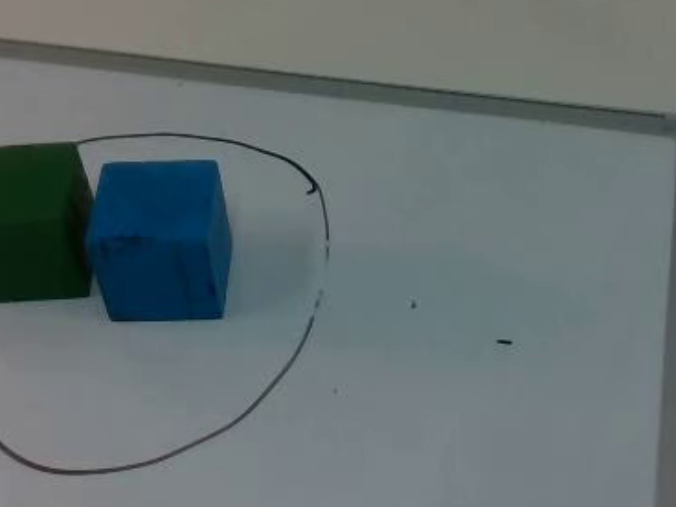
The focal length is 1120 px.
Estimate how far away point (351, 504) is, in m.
0.427
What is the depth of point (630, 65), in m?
0.621
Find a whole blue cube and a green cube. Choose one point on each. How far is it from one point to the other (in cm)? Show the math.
Whole blue cube: at (160, 230), depth ≈ 45.2 cm
Green cube: at (17, 208), depth ≈ 46.1 cm
Gap in the image plane ≈ 6.1 cm
Depth gap = 46.1 - 45.2 = 0.9 cm
Total distance = √(gap in the image plane² + depth gap²) = √(6.1² + 0.9²) = 6.2 cm
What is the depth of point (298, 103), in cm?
59.0
